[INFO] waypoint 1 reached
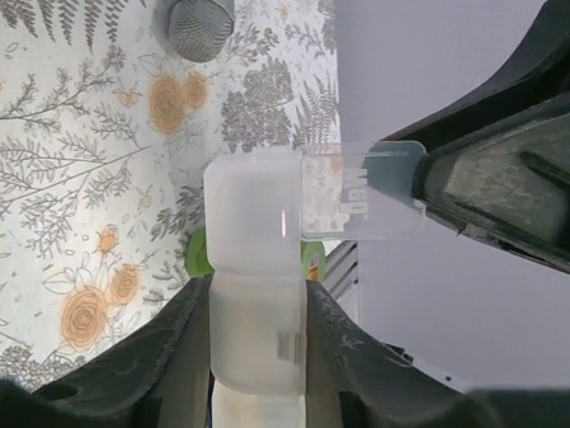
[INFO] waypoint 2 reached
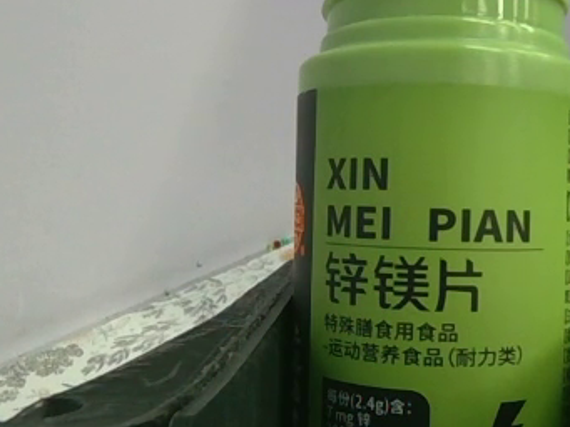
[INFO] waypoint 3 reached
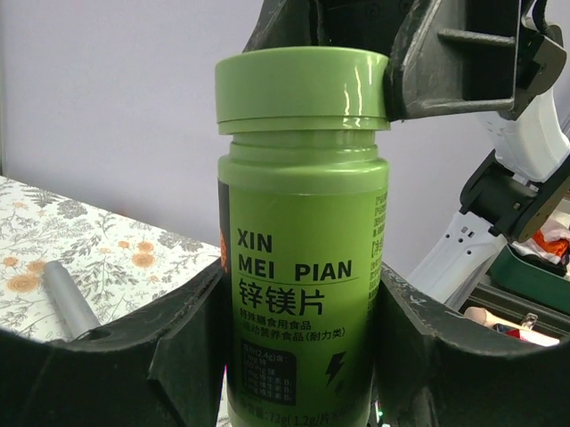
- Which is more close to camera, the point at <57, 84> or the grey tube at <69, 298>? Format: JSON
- {"result": "grey tube at <69, 298>"}
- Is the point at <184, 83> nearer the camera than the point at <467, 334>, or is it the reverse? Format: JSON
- {"result": "point at <467, 334>"}
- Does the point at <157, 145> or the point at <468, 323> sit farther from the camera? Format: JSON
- {"result": "point at <157, 145>"}
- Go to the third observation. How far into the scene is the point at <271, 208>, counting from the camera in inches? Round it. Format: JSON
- {"result_in": 4}
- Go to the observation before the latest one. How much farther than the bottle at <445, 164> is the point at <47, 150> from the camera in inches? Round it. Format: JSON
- {"result_in": 24}
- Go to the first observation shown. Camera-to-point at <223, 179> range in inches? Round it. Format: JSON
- {"result_in": 5}
